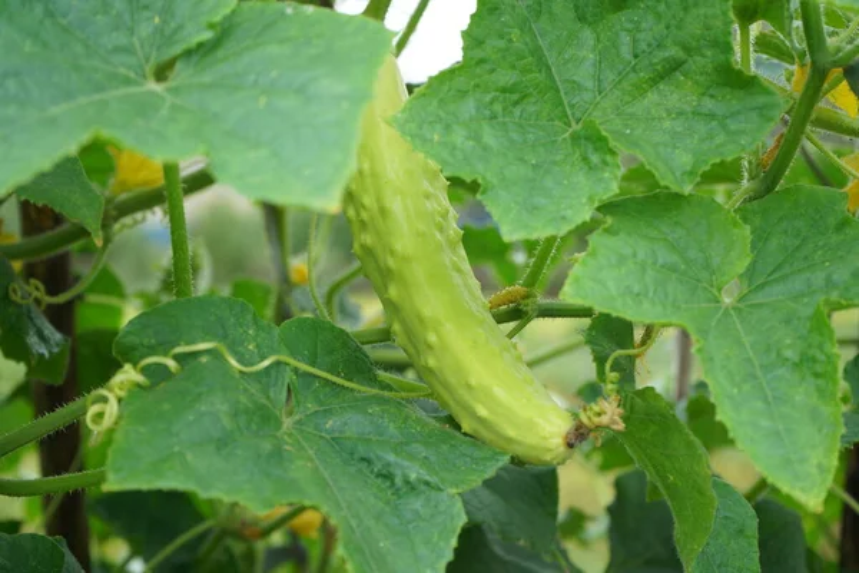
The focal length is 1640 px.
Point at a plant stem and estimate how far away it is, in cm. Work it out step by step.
Pixel: (500, 318)
Edges: (354, 335), (591, 310)
Size in the image = sqrt((591 - 354)**2 + (335 - 310)**2) = 238 px
Actual size ~ 11.7 cm
Distance = focal length * actual size / size in the image = 1640 * 11.7 / 238 = 80.6 cm
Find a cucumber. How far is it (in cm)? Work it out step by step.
Pixel: (441, 292)
Edges: (364, 118), (527, 461)
Size in the image = sqrt((527 - 364)**2 + (461 - 118)**2) = 380 px
Actual size ~ 17.3 cm
Distance = focal length * actual size / size in the image = 1640 * 17.3 / 380 = 74.7 cm
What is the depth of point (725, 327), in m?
0.660
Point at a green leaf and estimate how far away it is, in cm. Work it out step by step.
Pixel: (743, 310)
Edges: (654, 195), (838, 447)
Size in the image = sqrt((838 - 654)**2 + (447 - 195)**2) = 312 px
Actual size ~ 12.7 cm
Distance = focal length * actual size / size in the image = 1640 * 12.7 / 312 = 66.8 cm
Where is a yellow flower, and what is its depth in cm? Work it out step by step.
Pixel: (133, 171)
Edges: (116, 168), (163, 178)
Size in the image = sqrt((163 - 116)**2 + (178 - 168)**2) = 48 px
Actual size ~ 2.9 cm
Distance = focal length * actual size / size in the image = 1640 * 2.9 / 48 = 99.1 cm
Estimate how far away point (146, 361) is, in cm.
67.0
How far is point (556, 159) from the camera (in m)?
0.682
